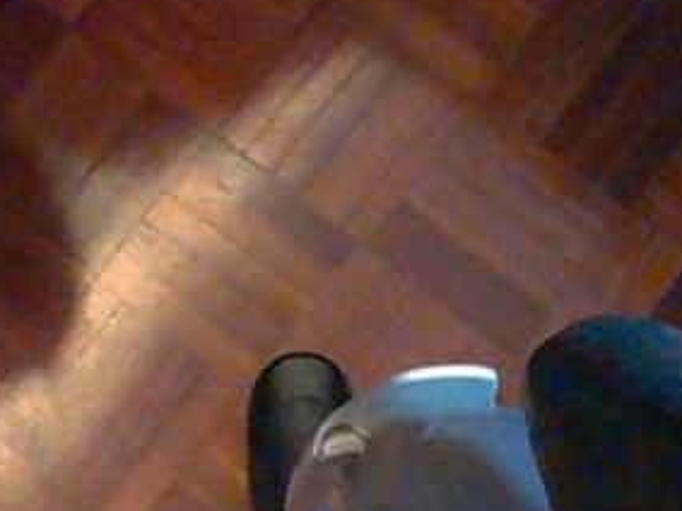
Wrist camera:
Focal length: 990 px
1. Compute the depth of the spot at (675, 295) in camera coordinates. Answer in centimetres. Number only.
66.1
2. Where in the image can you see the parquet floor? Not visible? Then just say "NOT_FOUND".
(372, 121)
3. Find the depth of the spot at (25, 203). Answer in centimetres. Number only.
61.1
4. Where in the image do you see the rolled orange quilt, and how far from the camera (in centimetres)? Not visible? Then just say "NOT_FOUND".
NOT_FOUND
